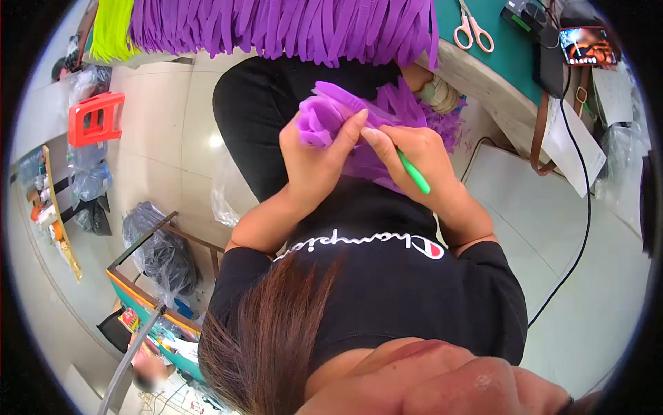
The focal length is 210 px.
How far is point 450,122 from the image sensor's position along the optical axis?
0.718 m

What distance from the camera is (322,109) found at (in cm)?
16.3

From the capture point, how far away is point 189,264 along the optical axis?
1.318 meters

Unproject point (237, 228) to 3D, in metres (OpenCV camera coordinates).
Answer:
(-0.166, 0.045, 0.343)

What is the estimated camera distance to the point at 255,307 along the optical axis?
0.195 metres

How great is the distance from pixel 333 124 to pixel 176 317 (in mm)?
973

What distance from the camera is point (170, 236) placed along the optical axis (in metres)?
1.212

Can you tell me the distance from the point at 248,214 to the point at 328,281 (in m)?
0.190

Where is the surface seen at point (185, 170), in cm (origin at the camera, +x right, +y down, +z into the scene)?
(-97.5, -21.4, 115.1)

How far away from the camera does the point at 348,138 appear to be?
19.4 cm

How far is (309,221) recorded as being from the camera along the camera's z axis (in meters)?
0.405

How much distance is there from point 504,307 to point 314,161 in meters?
0.253

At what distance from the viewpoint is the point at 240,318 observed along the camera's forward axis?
188 mm

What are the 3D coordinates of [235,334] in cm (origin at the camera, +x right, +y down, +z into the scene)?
(-10.4, 13.9, 17.7)

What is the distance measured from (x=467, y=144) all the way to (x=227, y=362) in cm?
120.9

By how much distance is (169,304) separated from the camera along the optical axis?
1167mm
